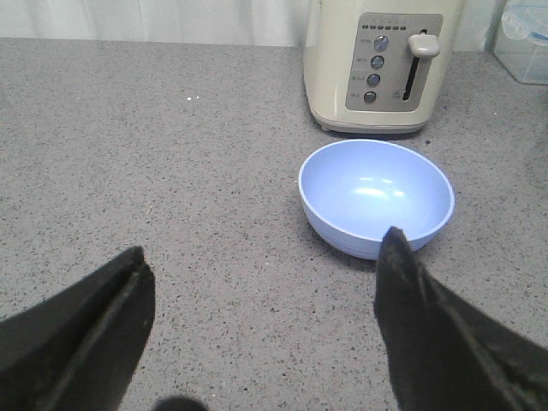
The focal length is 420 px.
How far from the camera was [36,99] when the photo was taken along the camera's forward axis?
572 millimetres

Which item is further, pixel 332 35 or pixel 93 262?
pixel 332 35

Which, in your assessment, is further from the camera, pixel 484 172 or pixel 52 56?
pixel 52 56

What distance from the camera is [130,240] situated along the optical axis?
391mm

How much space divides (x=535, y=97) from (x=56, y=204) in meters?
0.634

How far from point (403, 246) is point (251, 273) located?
27.4 cm

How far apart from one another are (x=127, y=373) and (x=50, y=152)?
45.8cm

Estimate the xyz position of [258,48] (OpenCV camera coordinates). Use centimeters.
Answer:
(-2.8, -23.1, 70.6)

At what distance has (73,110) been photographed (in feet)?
1.818

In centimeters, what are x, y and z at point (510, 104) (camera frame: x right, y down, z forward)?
(32.7, -11.4, 58.8)

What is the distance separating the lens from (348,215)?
1.347ft

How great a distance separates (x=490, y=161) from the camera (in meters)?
0.490

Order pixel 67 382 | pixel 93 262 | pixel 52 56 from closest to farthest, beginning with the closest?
pixel 67 382 < pixel 93 262 < pixel 52 56

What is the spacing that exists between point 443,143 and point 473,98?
0.130 m

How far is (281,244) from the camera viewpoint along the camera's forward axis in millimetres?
392

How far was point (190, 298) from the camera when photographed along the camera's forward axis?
1.137 feet

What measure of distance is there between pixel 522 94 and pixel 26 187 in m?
0.649

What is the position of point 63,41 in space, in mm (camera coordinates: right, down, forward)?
(-353, -243, 709)

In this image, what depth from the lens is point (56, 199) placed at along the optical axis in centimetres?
43.0

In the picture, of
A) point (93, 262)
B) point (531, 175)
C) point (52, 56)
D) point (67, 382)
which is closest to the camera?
point (67, 382)

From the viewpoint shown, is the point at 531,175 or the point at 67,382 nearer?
the point at 67,382

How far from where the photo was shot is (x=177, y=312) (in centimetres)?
33.6

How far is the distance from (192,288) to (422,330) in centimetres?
28.8
